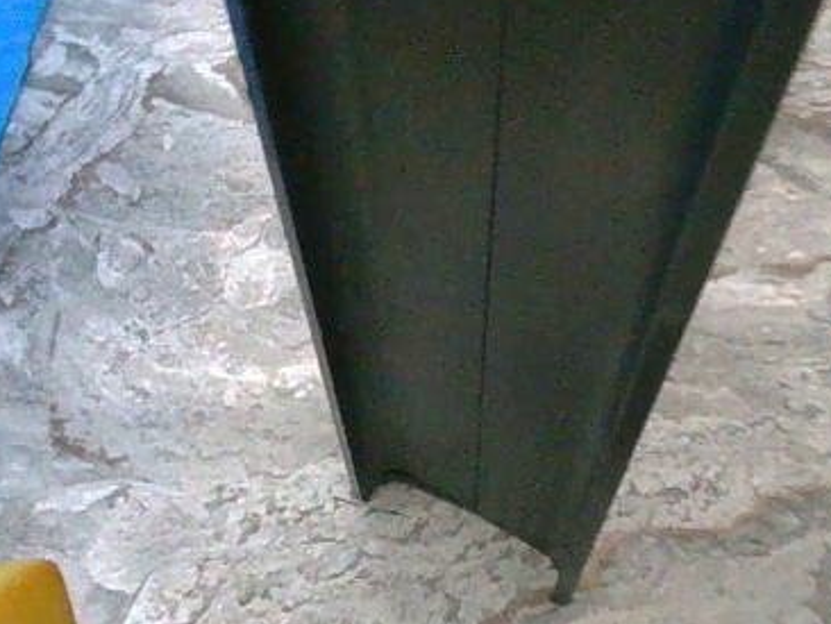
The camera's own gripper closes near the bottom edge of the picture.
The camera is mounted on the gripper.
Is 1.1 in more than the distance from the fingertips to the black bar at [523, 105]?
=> No
